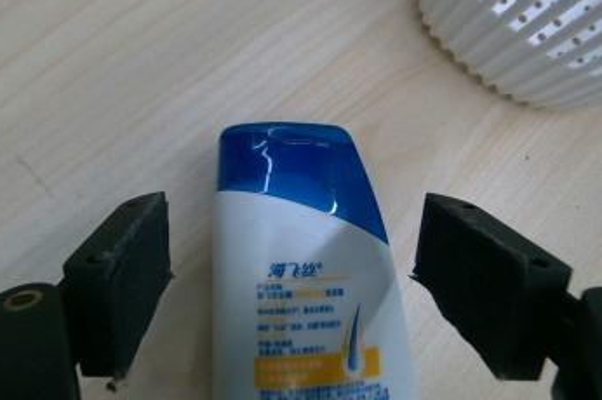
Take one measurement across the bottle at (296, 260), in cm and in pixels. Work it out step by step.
Real span ~ 5.1 cm
Edge pixels: (214, 260), (392, 260)
Apparent span = 392 - 214 = 178 px
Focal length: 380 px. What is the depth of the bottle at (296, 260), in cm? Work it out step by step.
Distance from the camera = focal length * real span / apparent span = 380 * 5.1 / 178 = 10.9 cm
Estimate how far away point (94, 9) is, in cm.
14.7
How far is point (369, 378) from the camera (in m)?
0.10
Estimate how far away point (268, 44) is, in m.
0.15
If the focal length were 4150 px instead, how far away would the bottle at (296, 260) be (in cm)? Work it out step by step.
Distance from the camera = focal length * real span / apparent span = 4150 * 5.1 / 178 = 118.9 cm
